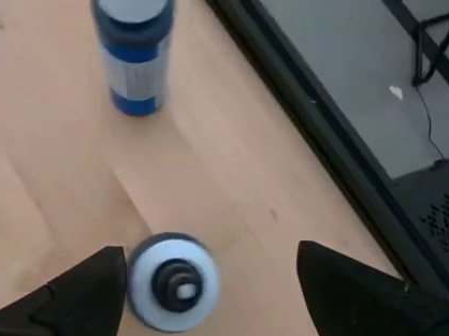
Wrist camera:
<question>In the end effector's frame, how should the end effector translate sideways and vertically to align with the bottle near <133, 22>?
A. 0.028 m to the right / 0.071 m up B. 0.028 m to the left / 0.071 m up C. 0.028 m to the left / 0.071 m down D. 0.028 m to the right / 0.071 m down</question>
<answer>B. 0.028 m to the left / 0.071 m up</answer>
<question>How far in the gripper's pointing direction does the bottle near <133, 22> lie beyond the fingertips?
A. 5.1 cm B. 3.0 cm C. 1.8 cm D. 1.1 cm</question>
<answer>A. 5.1 cm</answer>
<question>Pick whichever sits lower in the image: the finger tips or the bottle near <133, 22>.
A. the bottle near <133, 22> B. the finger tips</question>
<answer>B. the finger tips</answer>
